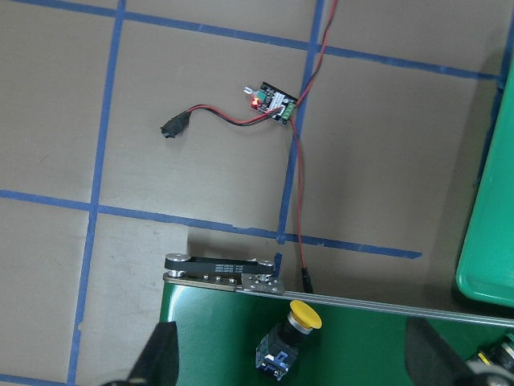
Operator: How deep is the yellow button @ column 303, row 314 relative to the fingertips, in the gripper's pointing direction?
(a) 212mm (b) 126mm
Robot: (a) 212mm
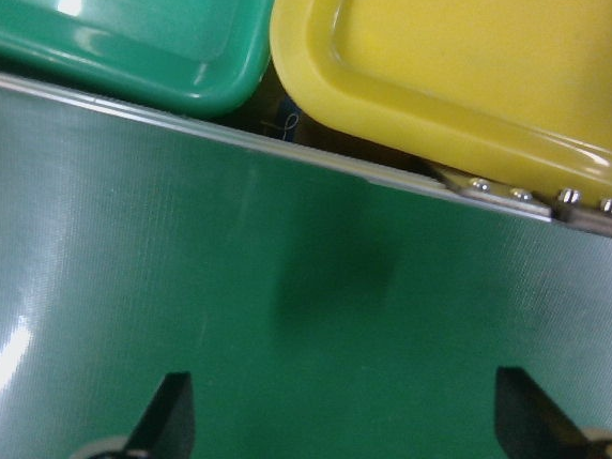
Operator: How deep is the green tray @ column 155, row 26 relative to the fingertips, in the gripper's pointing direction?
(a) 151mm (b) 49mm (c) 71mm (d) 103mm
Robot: (c) 71mm
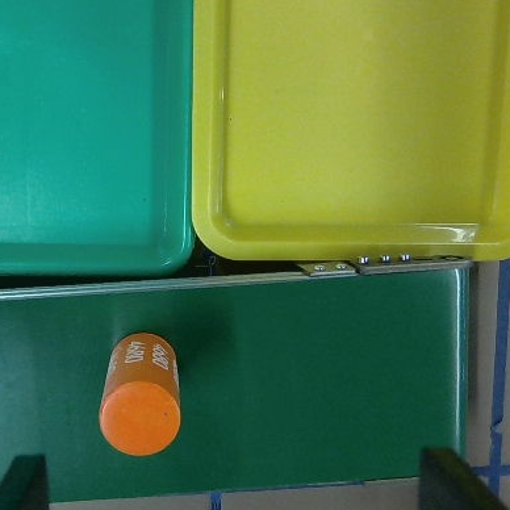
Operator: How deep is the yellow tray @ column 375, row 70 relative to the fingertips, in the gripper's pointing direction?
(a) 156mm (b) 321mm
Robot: (b) 321mm
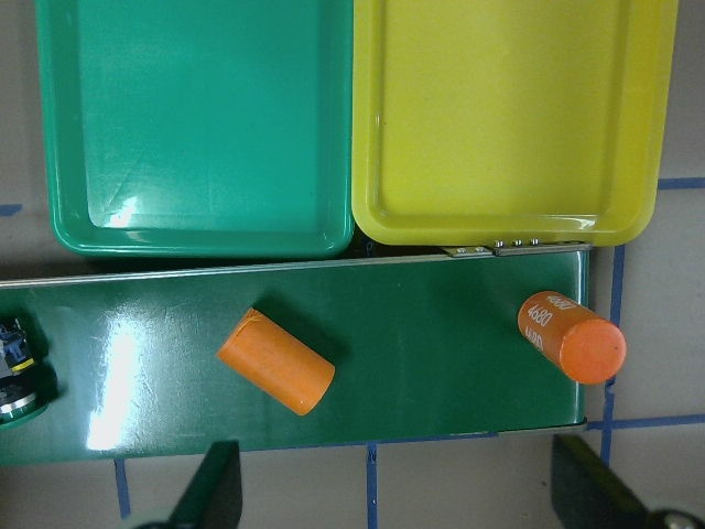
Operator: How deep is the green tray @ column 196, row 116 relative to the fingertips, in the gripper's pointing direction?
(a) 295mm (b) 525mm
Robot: (a) 295mm
